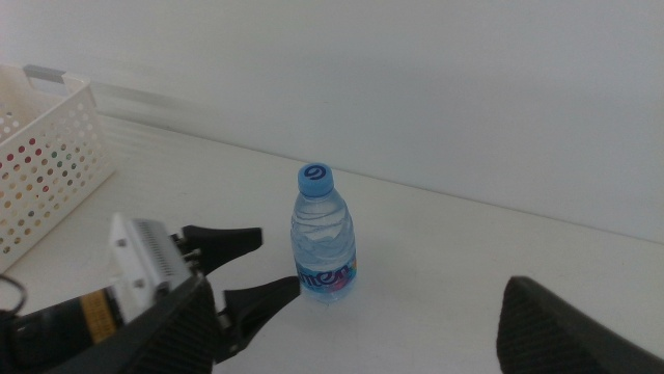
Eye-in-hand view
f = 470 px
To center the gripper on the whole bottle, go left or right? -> I'm going with left.
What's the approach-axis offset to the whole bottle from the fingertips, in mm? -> Around 297 mm forward.
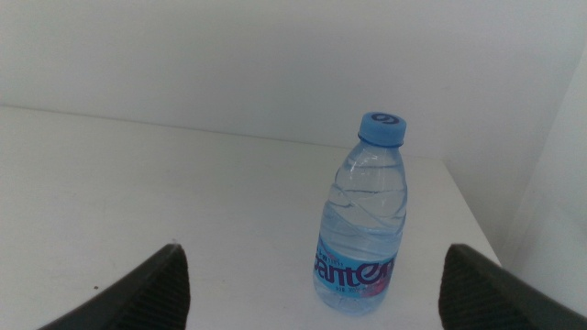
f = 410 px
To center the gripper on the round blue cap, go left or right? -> I'm going with right.
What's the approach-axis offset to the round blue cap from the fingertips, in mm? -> Around 172 mm forward.
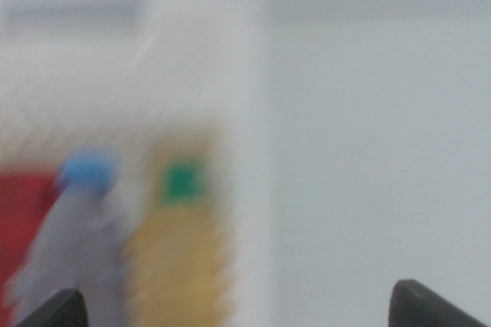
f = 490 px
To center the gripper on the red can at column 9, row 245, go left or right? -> I'm going with left.
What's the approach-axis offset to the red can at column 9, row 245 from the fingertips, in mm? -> Around 188 mm forward.
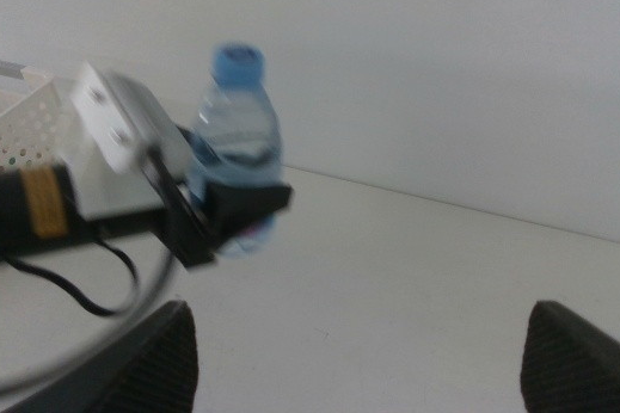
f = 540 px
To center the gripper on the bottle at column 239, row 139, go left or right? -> I'm going with left.
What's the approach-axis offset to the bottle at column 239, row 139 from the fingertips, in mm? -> Around 215 mm forward.
